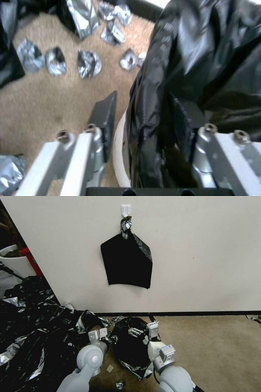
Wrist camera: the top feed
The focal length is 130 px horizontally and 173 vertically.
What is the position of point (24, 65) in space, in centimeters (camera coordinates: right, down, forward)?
(-25.7, -5.8, 31.9)

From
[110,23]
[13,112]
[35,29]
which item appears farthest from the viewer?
[110,23]

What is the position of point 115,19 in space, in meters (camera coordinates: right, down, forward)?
(-0.051, -0.193, 0.436)

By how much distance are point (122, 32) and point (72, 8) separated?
0.571 ft

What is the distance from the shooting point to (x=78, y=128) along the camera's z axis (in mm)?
321

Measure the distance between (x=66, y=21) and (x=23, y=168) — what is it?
10.47 inches

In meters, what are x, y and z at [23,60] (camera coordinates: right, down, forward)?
(-0.261, -0.068, 0.320)

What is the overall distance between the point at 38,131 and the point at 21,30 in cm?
20.2

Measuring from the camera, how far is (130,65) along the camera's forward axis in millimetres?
421

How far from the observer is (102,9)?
42.7cm

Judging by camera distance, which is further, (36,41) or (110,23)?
(110,23)

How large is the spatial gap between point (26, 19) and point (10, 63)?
9.5 cm

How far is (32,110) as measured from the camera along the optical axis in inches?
11.74

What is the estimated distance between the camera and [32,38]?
13.30 inches

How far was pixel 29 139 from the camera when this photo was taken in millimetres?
284

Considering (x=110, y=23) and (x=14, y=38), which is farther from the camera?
(x=110, y=23)

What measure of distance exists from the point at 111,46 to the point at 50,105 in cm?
21.2

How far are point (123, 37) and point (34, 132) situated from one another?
0.311 meters

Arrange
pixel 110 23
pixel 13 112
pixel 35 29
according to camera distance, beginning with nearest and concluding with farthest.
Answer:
pixel 13 112
pixel 35 29
pixel 110 23

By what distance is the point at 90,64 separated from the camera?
0.374 m

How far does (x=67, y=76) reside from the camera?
345 millimetres

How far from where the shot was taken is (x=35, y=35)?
34.1 centimetres

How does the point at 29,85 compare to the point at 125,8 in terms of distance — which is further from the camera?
the point at 125,8
